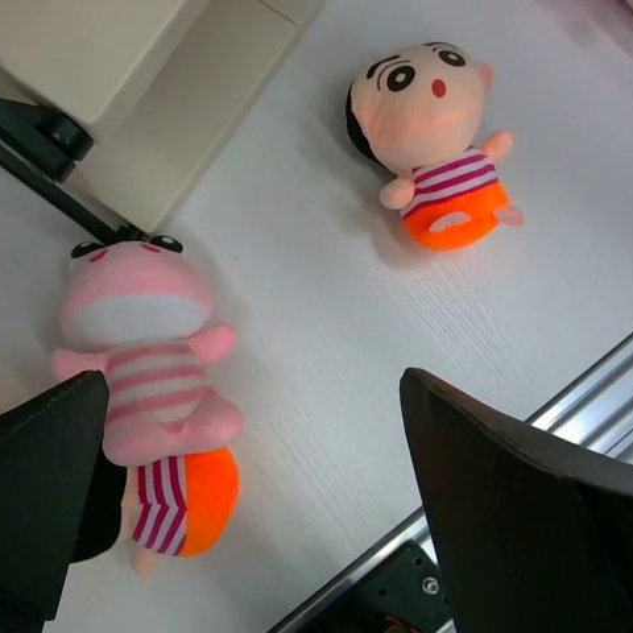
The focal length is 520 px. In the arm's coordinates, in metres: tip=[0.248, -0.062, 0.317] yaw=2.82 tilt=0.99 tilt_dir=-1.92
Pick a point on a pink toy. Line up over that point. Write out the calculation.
Pink toy: at (137, 309)
Going straight down, the gripper lands at: (244, 380)
Offset right in the picture ≈ -0.076 m
Offset up in the picture ≈ 0.052 m
Picture right, in the arm's axes = (cos(yaw), sin(yaw)) = (cos(2.82), sin(2.82)) = (-0.949, 0.316)
Picture up, in the arm's axes = (-sin(yaw), cos(yaw)) = (-0.316, -0.949)
Move = offset right · picture right + offset up · picture up = -0.076 · (-0.949, 0.316) + 0.052 · (-0.316, -0.949) = (0.056, -0.073) m
Goal = tip + move = (0.248, -0.062) + (0.056, -0.073) = (0.304, -0.135) m
Length of the move = √(0.056² + (-0.073)²) = 0.092 m
Lined up before moving (within 0.02 m)? 0.092 ≥ 0.02, so no
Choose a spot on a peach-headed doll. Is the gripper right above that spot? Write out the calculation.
Peach-headed doll: at (416, 104)
Going straight down, the gripper lands at: (244, 380)
Offset right in the picture ≈ 0.129 m
Offset up in the picture ≈ 0.204 m
Picture right, in the arm's axes = (cos(yaw), sin(yaw)) = (cos(2.82), sin(2.82)) = (-0.949, 0.316)
Picture up, in the arm's axes = (-sin(yaw), cos(yaw)) = (-0.316, -0.949)
Move = offset right · picture right + offset up · picture up = 0.129 · (-0.949, 0.316) + 0.204 · (-0.316, -0.949) = (-0.187, -0.153) m
Goal = tip + move = (0.248, -0.062) + (-0.187, -0.153) = (0.061, -0.215) m
Length of the move = √((-0.187)² + (-0.153)²) = 0.242 m
Lined up (within 0.02 m)? 0.242 ≥ 0.02, so no
